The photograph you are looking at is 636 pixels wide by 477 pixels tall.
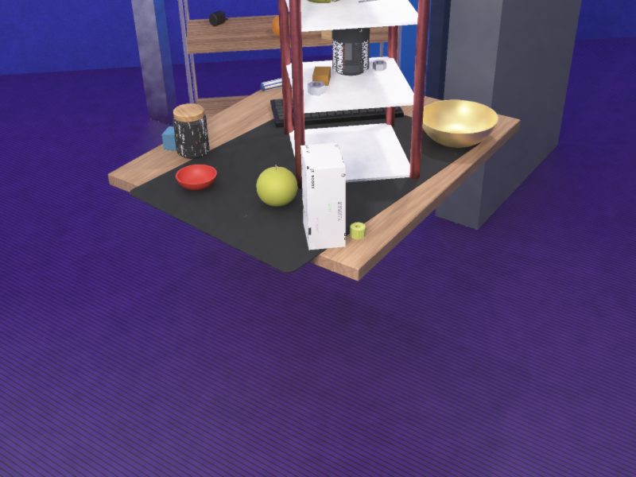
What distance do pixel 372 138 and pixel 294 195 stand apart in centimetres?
32.3

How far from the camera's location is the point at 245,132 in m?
1.83

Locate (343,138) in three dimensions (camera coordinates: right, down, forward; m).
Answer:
(0.057, -0.222, 1.782)

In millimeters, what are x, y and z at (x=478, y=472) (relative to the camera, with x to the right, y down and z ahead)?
(380, 555, 1899)

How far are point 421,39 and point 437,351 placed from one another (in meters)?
1.05

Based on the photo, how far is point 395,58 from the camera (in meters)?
1.75

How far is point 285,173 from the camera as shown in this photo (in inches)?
60.01

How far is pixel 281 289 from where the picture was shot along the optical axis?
2.50 metres

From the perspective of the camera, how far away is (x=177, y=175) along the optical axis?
5.306 feet

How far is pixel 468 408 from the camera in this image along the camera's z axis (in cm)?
207.1

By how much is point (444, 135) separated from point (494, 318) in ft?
2.80

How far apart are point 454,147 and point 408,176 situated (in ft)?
0.52

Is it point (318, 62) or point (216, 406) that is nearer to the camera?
point (318, 62)

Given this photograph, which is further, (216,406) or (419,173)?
(216,406)

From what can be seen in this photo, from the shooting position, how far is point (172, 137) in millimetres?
1746

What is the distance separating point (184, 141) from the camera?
5.576ft

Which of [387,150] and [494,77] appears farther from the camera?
[494,77]
